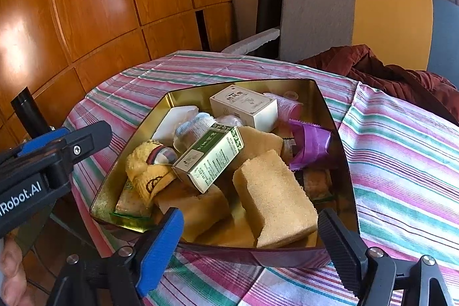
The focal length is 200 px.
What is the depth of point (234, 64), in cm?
54.1
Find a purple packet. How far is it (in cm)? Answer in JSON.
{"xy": [309, 143], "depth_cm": 20.5}
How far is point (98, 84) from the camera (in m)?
0.679
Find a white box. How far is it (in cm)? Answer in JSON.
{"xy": [244, 103], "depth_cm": 28.3}
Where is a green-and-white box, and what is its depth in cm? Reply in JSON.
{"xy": [211, 157], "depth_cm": 18.8}
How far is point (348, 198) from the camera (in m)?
0.169
